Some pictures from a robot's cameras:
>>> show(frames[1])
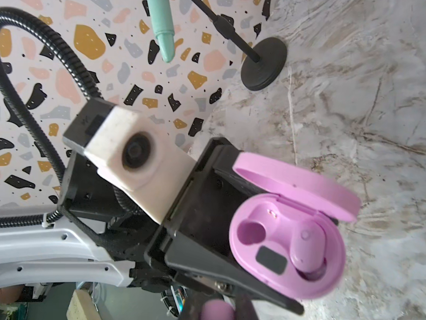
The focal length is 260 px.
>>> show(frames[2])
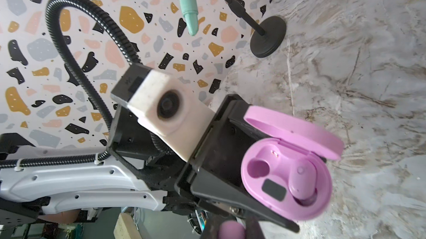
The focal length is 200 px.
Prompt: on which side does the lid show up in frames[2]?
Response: Right.

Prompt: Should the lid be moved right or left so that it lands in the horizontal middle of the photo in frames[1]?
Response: Left.

